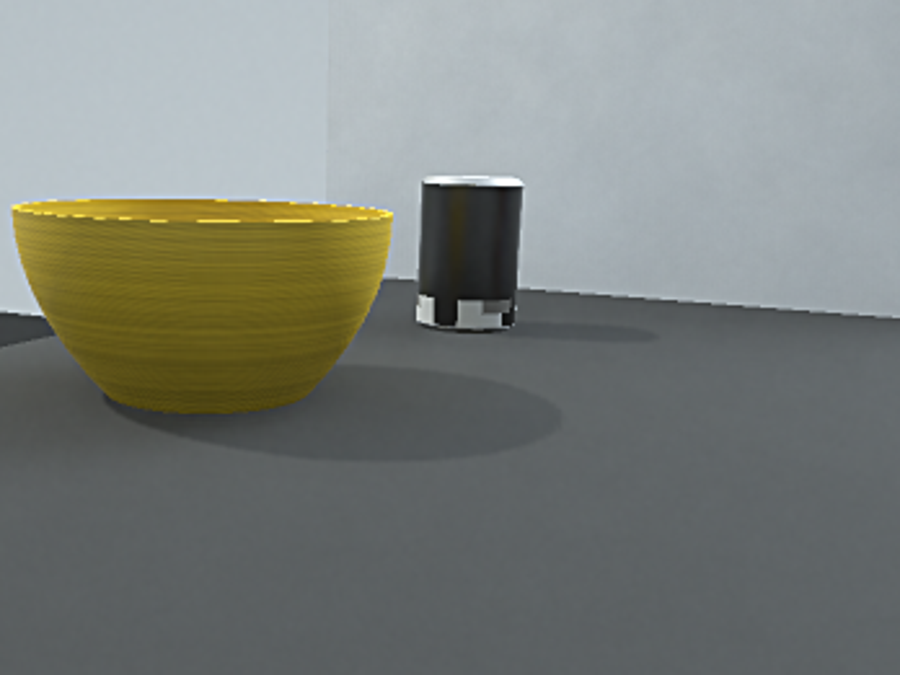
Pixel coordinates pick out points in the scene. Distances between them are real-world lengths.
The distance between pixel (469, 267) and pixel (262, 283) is 0.309 meters.
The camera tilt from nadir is 80 degrees.
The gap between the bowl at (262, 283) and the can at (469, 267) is 0.151 meters.
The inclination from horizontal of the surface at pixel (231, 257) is 82 degrees.
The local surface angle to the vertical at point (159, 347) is 28 degrees.
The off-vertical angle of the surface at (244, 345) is 28 degrees.
